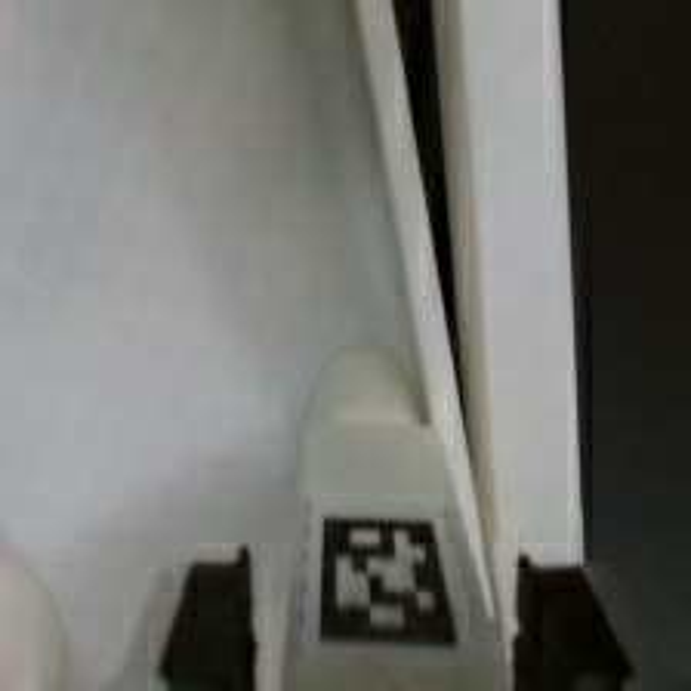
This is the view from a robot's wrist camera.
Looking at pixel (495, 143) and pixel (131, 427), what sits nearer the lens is pixel (495, 143).
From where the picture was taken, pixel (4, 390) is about 13.7 cm away.
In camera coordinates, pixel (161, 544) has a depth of 14.5 cm.
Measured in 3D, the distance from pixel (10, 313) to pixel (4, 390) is 1.3 cm.
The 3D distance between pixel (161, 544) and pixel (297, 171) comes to 7.4 cm.
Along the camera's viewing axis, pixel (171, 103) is 12.6 cm out.
